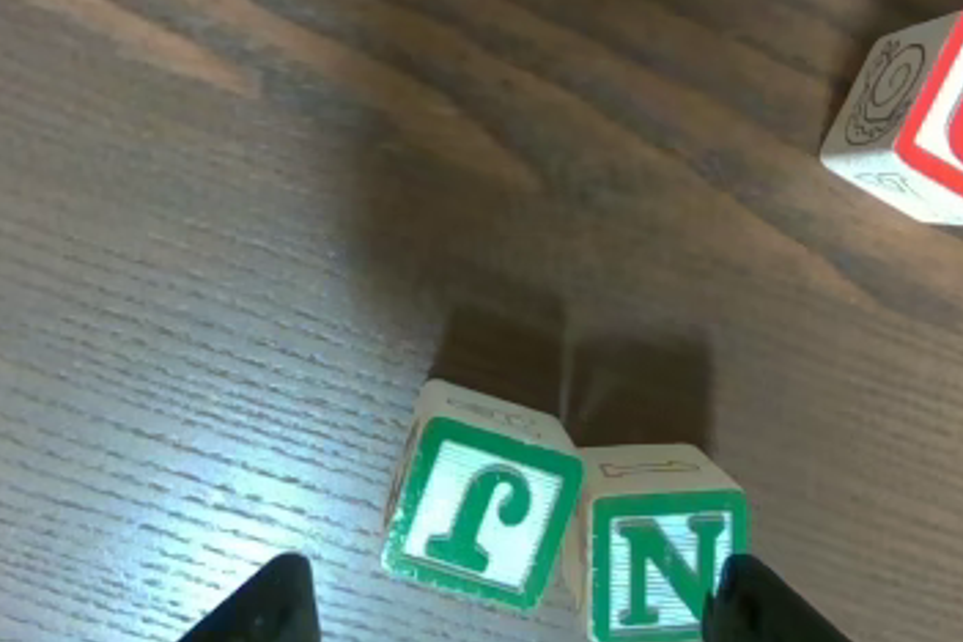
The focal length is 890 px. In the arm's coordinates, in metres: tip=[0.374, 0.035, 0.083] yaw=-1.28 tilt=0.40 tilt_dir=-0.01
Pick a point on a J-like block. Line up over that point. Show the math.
J-like block: at (481, 511)
Going straight down, the gripper lands at: (456, 459)
Gap right in the picture ≈ 0.004 m
Gap up in the picture ≈ -0.010 m
Picture right, in the arm's axes = (cos(yaw), sin(yaw)) = (cos(-1.28), sin(-1.28)) = (0.287, -0.958)
Picture up, in the arm's axes = (-sin(yaw), cos(yaw)) = (0.958, 0.287)
Move = gap right × picture right + gap up × picture up = 0.004 × (0.287, -0.958) + (-0.010) × (0.958, 0.287) = (-0.008, -0.007) m
Target = tip + move = (0.374, 0.035) + (-0.008, -0.007) = (0.366, 0.028) m
Length of the move = √((-0.008)² + (-0.007)²) = 0.011 m
Lined up before moving (within 0.02 m)? 0.011 < 0.02, so yes
